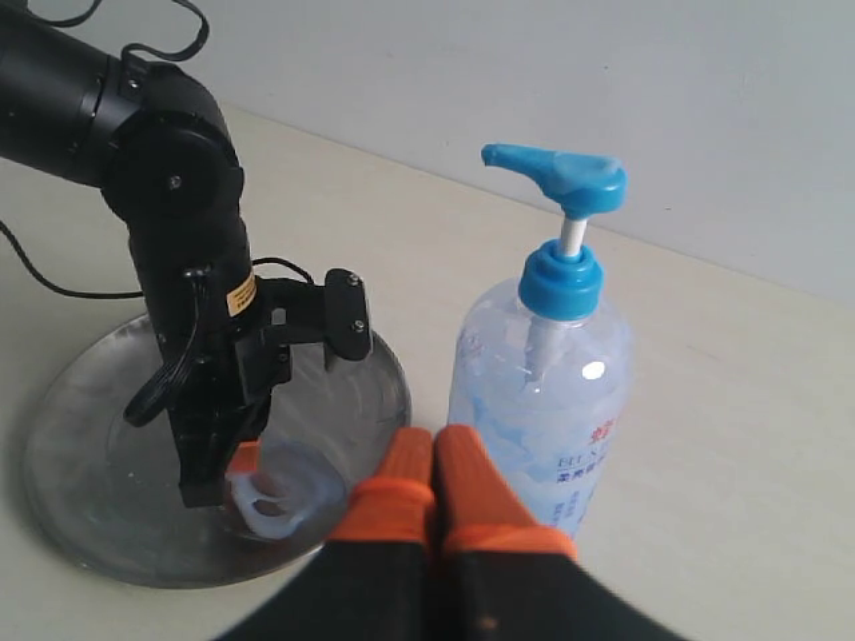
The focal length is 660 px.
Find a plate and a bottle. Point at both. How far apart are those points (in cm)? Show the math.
Plate: at (94, 468), depth ≈ 44.6 cm
Bottle: at (541, 387), depth ≈ 29.8 cm
Difference in the image plane ≈ 28.5 cm
Depth difference = 44.6 − 29.8 = 14.8 cm
Total distance = √(difference in the image plane² + depth difference²) = √(28.5² + 14.8²) = 32.1 cm
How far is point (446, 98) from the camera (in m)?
0.712
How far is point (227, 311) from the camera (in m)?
0.331
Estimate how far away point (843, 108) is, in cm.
53.7
